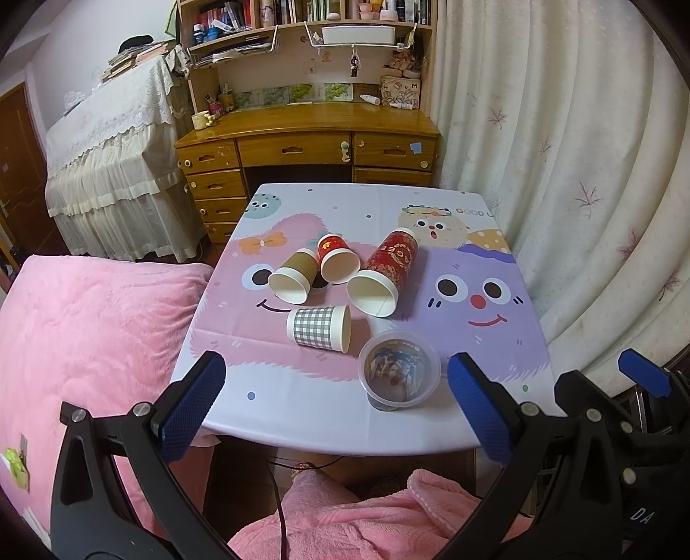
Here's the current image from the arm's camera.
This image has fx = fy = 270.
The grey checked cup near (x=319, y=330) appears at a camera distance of 457 mm.
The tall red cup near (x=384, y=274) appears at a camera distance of 498 mm.
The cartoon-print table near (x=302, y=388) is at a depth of 476 mm.
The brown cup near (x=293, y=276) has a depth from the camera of 529 mm.
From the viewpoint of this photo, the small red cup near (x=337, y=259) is 546 mm away.
